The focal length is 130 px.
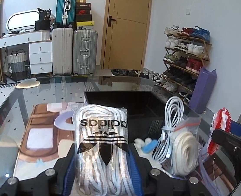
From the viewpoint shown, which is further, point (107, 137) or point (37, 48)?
point (37, 48)

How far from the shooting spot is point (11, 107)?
30.5cm

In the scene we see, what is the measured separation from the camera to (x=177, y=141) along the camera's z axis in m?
0.19

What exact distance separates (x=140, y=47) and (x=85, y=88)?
2.42 m

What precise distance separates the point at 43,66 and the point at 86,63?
0.65m

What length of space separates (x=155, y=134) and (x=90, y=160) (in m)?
0.18

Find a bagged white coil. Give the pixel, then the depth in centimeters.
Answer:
[185, 152], 19.1 centimeters

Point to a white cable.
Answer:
[173, 107]

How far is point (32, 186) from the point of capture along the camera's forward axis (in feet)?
0.17

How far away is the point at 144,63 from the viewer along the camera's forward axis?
2.83 meters

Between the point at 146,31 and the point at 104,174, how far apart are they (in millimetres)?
2896

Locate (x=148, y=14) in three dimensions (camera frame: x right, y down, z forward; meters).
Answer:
(0.644, -1.737, 2.350)

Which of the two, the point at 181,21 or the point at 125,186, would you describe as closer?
the point at 125,186

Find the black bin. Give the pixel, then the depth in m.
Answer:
(117, 102), 0.324 m

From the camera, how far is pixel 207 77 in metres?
1.25

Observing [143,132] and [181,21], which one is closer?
[143,132]

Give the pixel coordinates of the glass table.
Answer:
(2, 128)

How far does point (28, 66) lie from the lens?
161.7cm

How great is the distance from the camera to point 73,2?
4.817 feet

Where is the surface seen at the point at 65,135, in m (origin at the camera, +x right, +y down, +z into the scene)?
(-0.114, 0.076, 0.252)

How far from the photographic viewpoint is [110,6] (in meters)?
2.03
